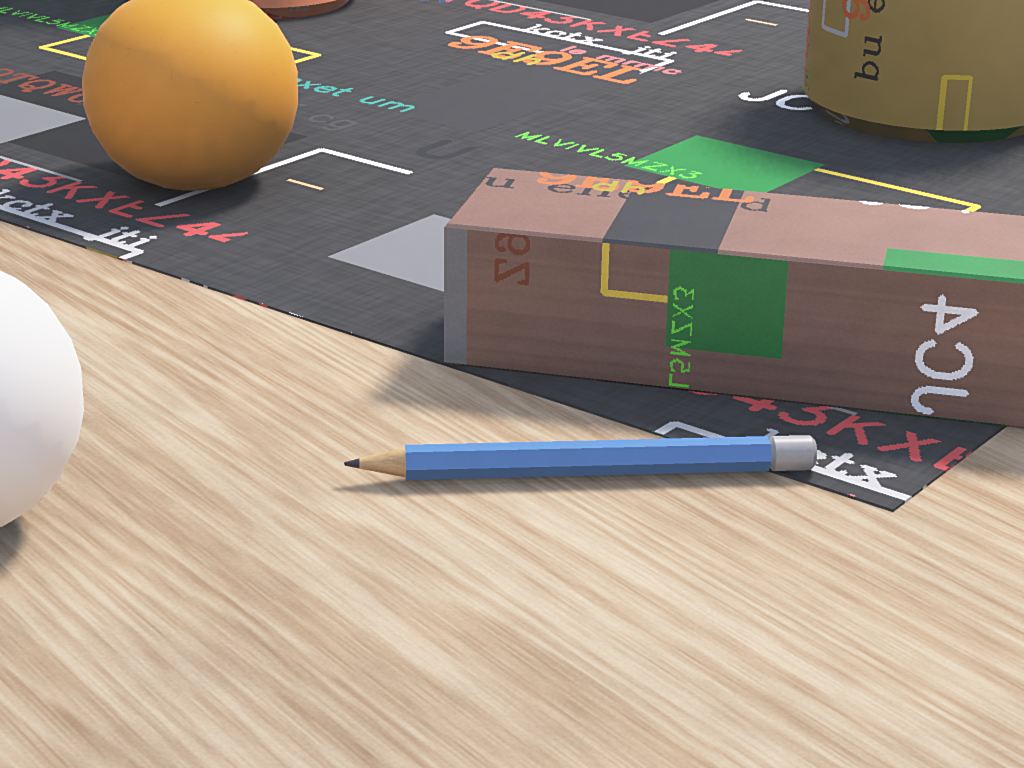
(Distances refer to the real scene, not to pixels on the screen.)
1. Based on this photo, what's the distance between the spot at x=929, y=11 and the spot at x=501, y=251? Roughly is fine.
23 cm
2. Based on this photo, what's the distance between the pencil located at x=594, y=457 and the spot at x=292, y=721? Roughly is fine.
11 cm
3. Based on this photo, what's the distance between the spot at x=633, y=325 and the spot at x=300, y=39? Roughly is fine.
34 cm
4. Based on this photo, what's the distance between the spot at x=551, y=228 and the spot at x=456, y=567? Roughly is fine.
11 cm
5. Need depth of the spot at x=633, y=325 from the camera. Roughly is fine.
49 cm
6. Let me know the depth of the pencil located at x=594, y=457. Roughly is fine.
45 cm
7. Is the spot at x=501, y=251 or is the spot at x=292, y=721 the farther one from the camera?
The spot at x=501, y=251
